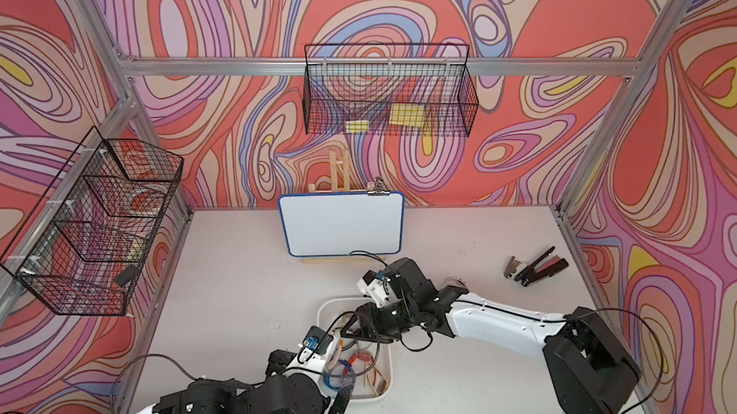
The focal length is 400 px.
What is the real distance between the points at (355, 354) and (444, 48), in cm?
72.6
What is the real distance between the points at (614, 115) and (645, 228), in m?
0.298
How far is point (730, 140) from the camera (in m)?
0.705
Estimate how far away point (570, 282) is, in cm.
106.5
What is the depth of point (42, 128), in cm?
70.9
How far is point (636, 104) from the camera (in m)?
0.949
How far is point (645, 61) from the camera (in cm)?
88.9
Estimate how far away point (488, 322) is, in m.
0.586
